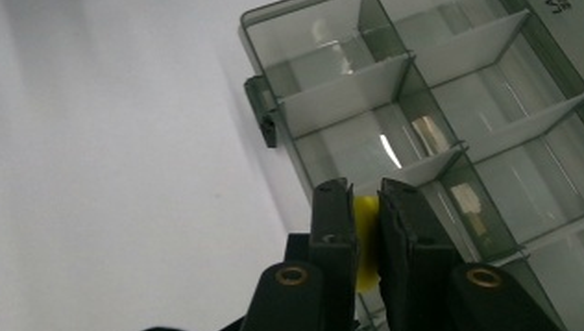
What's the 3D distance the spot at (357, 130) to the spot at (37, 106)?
~6.9 in
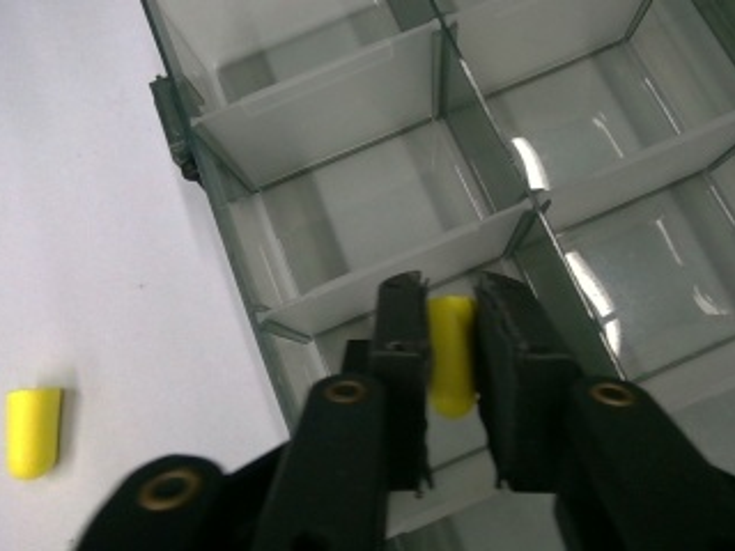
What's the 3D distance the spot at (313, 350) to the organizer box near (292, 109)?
~2.6 in
